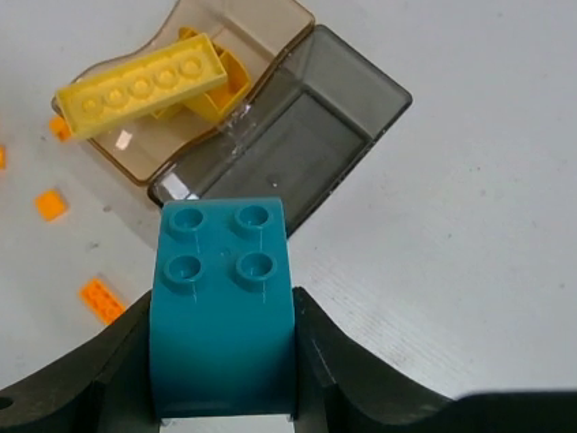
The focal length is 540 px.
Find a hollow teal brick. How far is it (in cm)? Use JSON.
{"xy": [223, 302], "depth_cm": 12.0}
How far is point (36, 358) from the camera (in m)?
0.344
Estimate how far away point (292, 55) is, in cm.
35.6
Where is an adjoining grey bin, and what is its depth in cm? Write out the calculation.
Location: (325, 107)
Edge pixels: (243, 109), (328, 194)
Size in pixels = sqrt((328 - 243)**2 + (194 - 109)**2) = 120 px
Real size ~ 8.6 cm
Depth = focal length * real size / size in pixels = 540 * 8.6 / 120 = 38.7 cm
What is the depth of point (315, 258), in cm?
37.2
